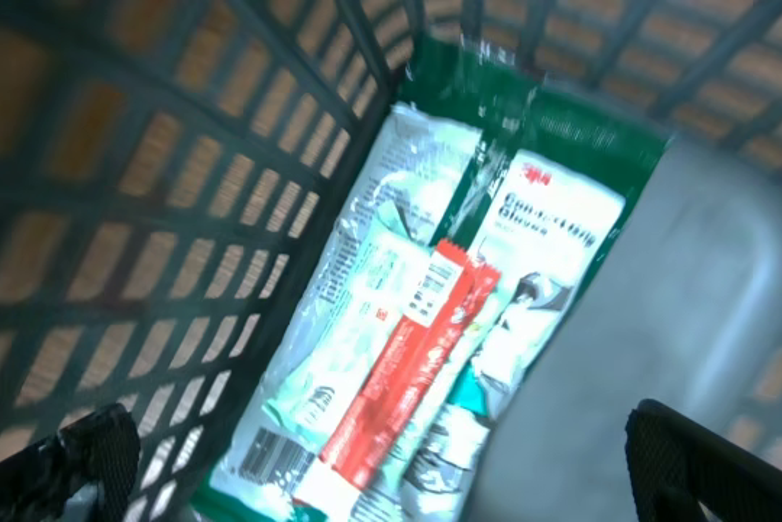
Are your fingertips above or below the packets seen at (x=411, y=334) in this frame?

below

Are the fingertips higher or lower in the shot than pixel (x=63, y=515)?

higher

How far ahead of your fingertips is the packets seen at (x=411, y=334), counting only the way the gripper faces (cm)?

11.0 cm

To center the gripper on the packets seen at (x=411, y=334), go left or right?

right

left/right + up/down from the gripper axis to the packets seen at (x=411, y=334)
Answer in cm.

right by 1.4 cm / down by 5.3 cm

